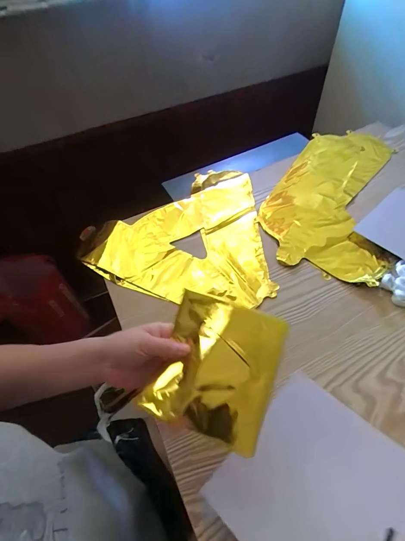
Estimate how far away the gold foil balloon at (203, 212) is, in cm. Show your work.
Opposite edges: (78, 253), (264, 255)
Real size ≈ 36.0 cm
Size in the image = √((264 − 78)² + (255 − 253)²) = 186 px
Focal length ≈ 280 px
Distance = focal length × real size / size in the image = 280 × 36.0 / 186 = 54.2 cm
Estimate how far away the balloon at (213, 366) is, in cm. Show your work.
Opposite edges: (247, 307), (194, 430)
Real size ≈ 14.4 cm
Size in the image = √((247 − 194)² + (430 − 307)²) = 134 px
Distance = focal length × real size / size in the image = 280 × 14.4 / 134 = 30.1 cm
